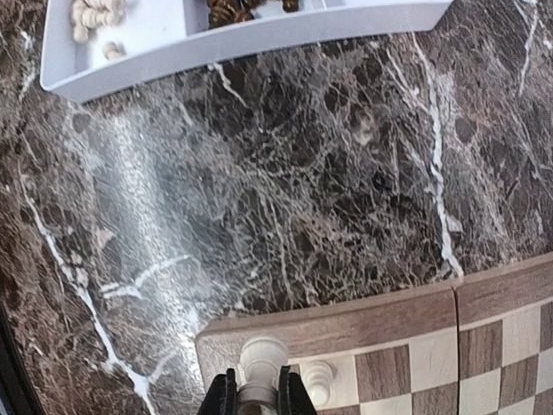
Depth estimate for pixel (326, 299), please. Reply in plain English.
Along the camera's viewing axis, pixel (326, 299) is 7.6 inches out.
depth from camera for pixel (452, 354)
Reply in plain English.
Seen from the camera, pixel (452, 354) lies at a depth of 6.3 inches.
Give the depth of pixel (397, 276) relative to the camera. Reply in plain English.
The z-distance from the camera to pixel (397, 276) is 7.5 inches.
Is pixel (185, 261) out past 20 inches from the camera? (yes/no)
no
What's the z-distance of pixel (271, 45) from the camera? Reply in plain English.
The photo places pixel (271, 45) at a depth of 7.7 inches.
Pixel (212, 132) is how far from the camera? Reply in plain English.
From the viewpoint of this photo, pixel (212, 132) is 8.0 inches away.
